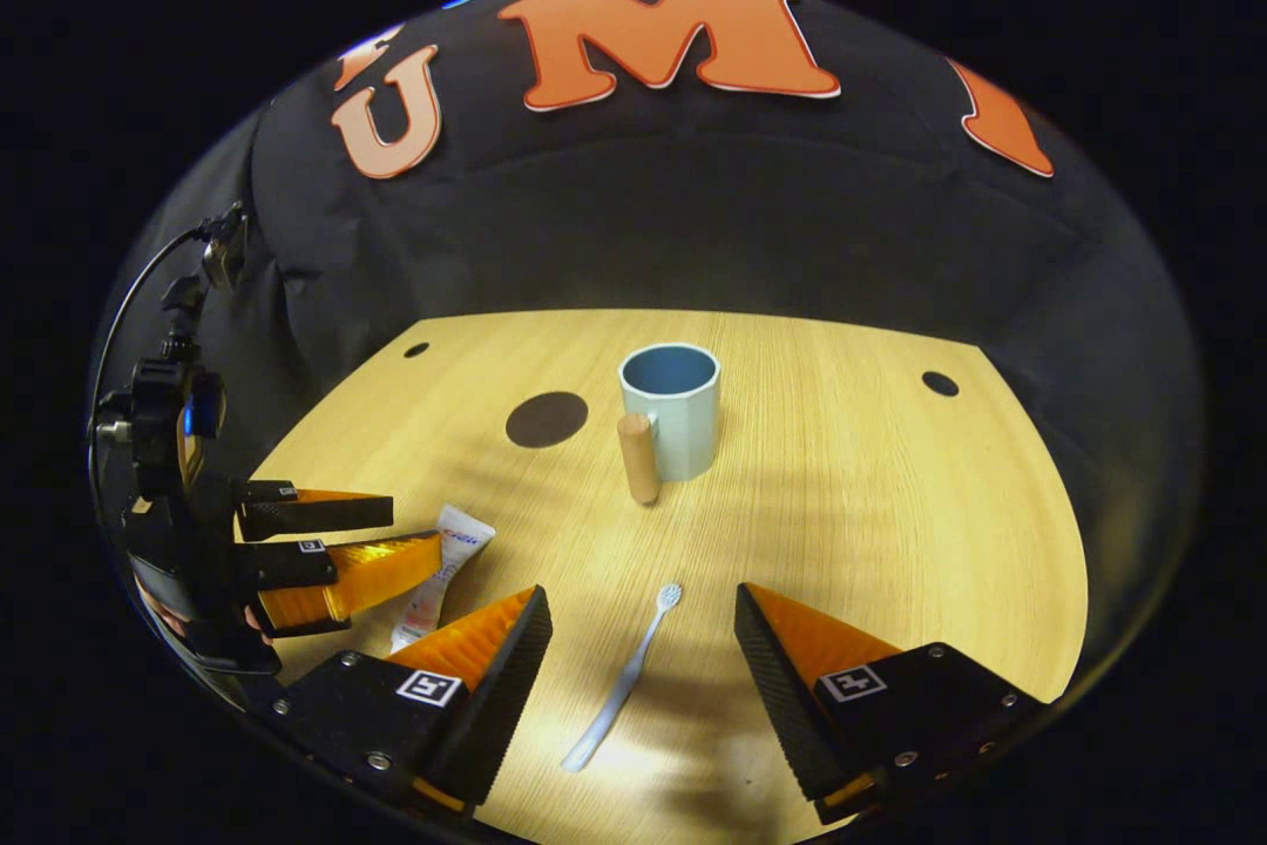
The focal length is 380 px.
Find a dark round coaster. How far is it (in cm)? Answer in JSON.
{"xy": [547, 418], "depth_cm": 40.5}
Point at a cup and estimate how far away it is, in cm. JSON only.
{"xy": [672, 371], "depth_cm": 30.9}
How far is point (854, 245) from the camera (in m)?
0.380
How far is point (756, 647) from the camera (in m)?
0.106
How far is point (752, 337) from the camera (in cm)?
49.7
